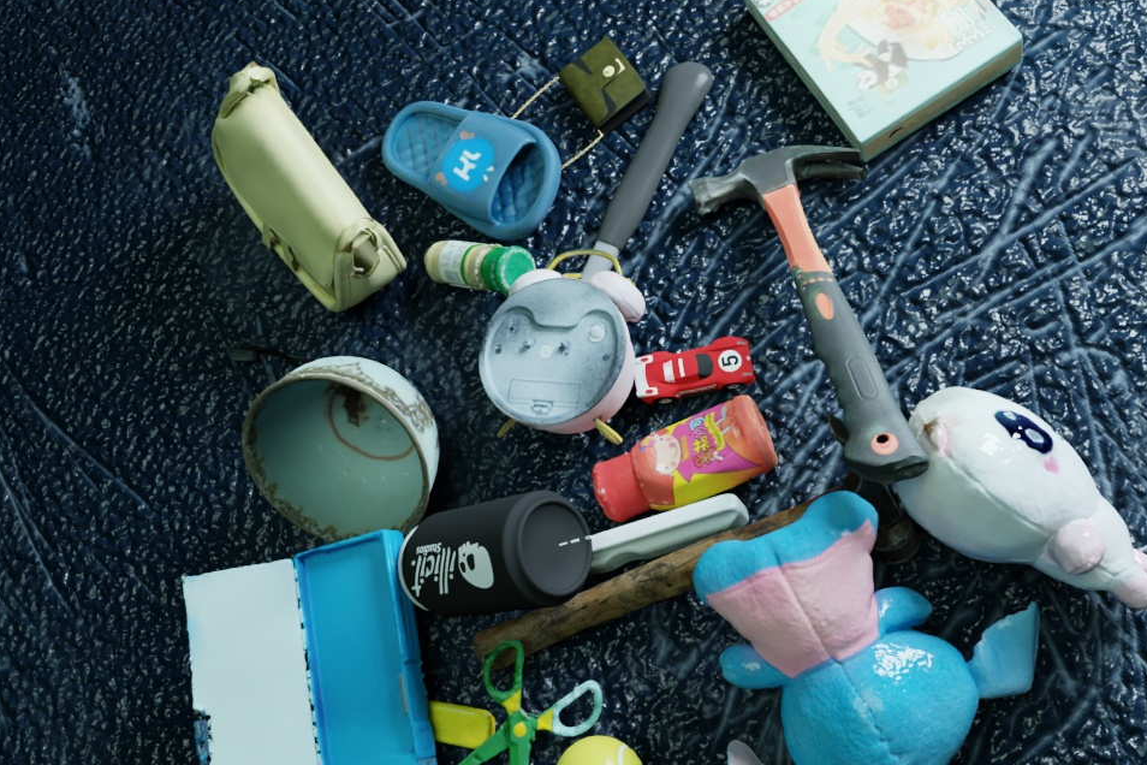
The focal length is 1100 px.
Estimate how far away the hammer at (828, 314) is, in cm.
77.9
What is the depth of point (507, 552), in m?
0.766
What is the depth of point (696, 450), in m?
0.796
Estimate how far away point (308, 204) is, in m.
0.919
